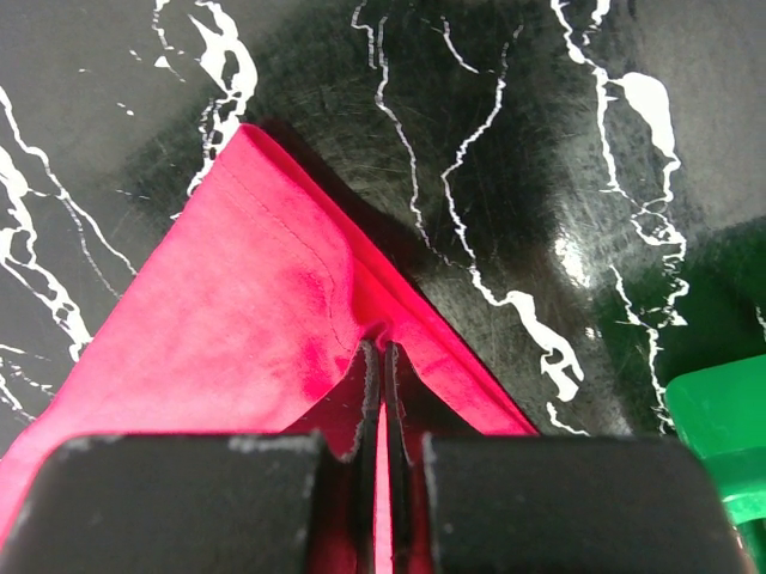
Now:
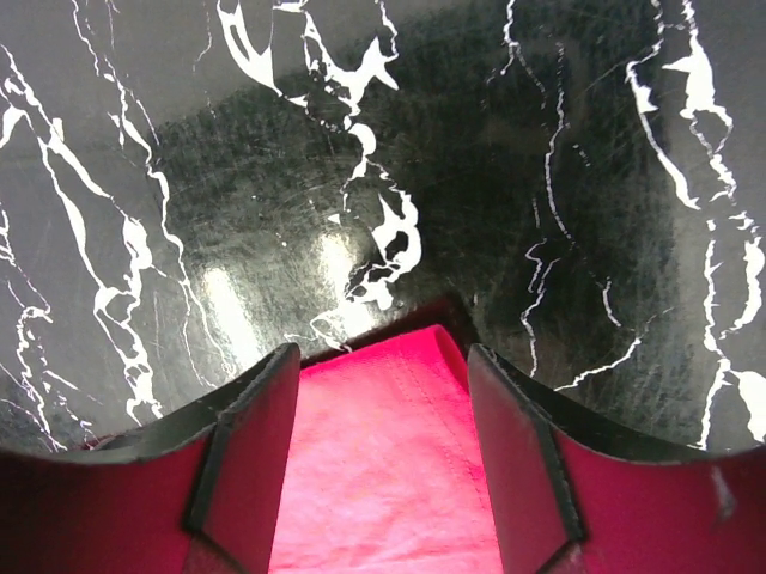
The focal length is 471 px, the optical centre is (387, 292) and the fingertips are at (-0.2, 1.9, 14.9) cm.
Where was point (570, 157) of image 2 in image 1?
out of view
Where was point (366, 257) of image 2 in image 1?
[207, 95]
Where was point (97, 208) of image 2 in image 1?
out of view
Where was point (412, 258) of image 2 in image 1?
[249, 78]
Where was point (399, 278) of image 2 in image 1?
[246, 106]
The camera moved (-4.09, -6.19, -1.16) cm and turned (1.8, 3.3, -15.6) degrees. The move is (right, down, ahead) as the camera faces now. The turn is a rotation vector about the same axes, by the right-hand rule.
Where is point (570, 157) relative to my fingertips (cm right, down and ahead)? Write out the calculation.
In image 1: out of view, so can't triangulate
Depth by eye ≈ 13.4 cm
Right of the camera = (x − centre x) × depth ÷ focal length = (570 − 387) × 13.4 ÷ 471 = 5.2 cm
Down from the camera = (y − centre y) × depth ÷ focal length = (157 − 292) × 13.4 ÷ 471 = -3.8 cm
Offset = (right, down, depth) − fingertips = (5.2, -3.8, 13.4) − (-0.2, 1.9, 14.9) = (5.4, -5.7, -1.5) cm
Would closing now pinch that exact spot? no
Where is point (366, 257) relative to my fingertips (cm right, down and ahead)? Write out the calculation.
In image 1: (207, 95)
Lens distortion: small
With the camera's turn undone = (207, 95) rotated by (-1.8, -3.3, 15.6) degrees = (237, 63)
Disparity in y = 63 − 257 = -194 px
Pixels from centre = 63 − 292 = -229 px
Depth = (focal length × move down − pixels from centre × move ahead) ÷ disparity = (471 × (-6.19) − (-229) × (-1.16)) ÷ (-194) = (-2915.49 − 265.64) ÷ (-194) = -3181.13 ÷ (-194) = 16.4 cm
Right of the camera = (x − centre x) × depth ÷ focal length = (366 − 387) × 16.4 ÷ 471 = -0.7 cm
Down from the camera = (y − centre y) × depth ÷ focal length = (257 − 292) × 16.4 ÷ 471 = -1.2 cm
Offset = (right, down, depth) − fingertips = (-0.7, -1.2, 16.4) − (-0.2, 1.9, 14.9) = (-0.5, -3.1, 1.5) cm
Would closing now pinch that exact spot? no
